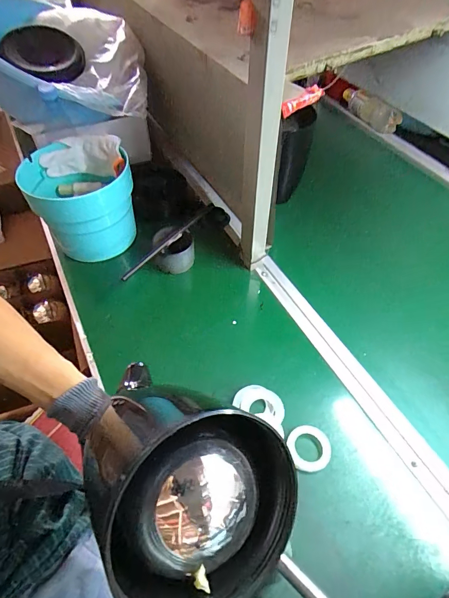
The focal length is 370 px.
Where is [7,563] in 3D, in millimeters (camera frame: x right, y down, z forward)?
(-206, 251, 352)

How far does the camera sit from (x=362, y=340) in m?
1.02

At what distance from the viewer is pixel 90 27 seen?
87.3 centimetres

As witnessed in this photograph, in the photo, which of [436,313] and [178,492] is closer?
[178,492]

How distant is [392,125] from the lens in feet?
3.26

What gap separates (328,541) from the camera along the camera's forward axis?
44.3 cm

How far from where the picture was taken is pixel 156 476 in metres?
0.26

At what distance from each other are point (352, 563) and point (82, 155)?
0.77 m

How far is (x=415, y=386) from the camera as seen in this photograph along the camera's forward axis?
0.96 m

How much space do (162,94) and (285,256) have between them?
51.9cm

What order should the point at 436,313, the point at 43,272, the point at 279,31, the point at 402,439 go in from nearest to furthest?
the point at 279,31 < the point at 402,439 < the point at 436,313 < the point at 43,272

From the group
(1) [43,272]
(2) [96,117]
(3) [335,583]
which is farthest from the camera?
(1) [43,272]

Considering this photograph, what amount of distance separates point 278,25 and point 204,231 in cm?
36.5

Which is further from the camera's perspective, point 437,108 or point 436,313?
point 437,108

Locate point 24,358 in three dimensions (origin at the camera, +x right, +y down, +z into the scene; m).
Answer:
(-0.207, 0.061, 0.384)

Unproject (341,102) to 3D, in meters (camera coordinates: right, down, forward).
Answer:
(0.371, -0.622, 1.176)

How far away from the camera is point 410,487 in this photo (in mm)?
651

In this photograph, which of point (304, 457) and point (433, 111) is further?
point (433, 111)

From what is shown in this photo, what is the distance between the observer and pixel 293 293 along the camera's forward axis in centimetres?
66.7

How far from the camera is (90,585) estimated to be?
362 millimetres

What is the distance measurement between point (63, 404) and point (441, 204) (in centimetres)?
89.2

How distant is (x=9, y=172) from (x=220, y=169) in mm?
690

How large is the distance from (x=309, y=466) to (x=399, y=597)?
0.515 ft
